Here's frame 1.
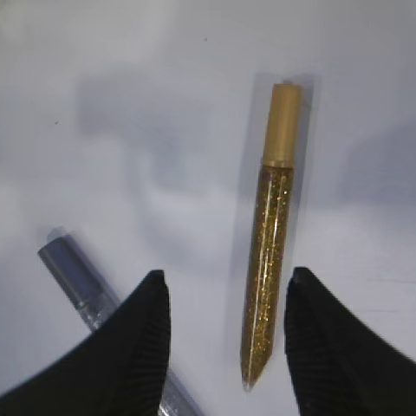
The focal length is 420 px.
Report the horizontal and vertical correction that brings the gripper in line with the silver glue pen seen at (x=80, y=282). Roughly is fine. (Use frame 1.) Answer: left by 6 centimetres, down by 4 centimetres
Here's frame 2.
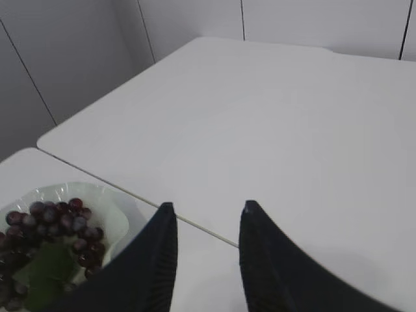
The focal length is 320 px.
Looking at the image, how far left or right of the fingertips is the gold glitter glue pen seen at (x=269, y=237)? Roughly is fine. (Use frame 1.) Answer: right by 2 centimetres
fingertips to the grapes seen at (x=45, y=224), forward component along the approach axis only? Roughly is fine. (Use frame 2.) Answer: 25 centimetres
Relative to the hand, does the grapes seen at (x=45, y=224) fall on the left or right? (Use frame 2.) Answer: left
